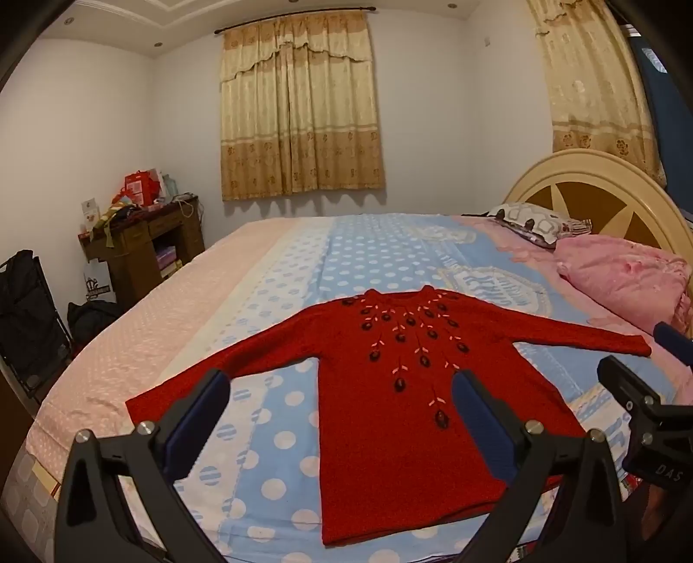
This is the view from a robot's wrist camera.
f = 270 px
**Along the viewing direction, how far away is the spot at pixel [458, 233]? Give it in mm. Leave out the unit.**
1102

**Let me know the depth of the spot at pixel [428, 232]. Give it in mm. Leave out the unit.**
1105

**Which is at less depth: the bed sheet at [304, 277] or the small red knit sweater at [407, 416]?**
small red knit sweater

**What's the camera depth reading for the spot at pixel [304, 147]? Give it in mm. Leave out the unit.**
2014

